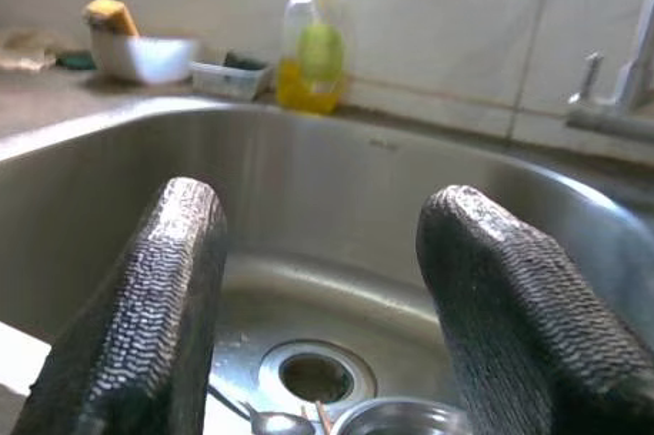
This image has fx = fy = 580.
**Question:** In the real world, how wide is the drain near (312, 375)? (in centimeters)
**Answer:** Approximately 6.7 cm

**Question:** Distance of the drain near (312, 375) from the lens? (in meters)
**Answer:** Approximately 0.537 m

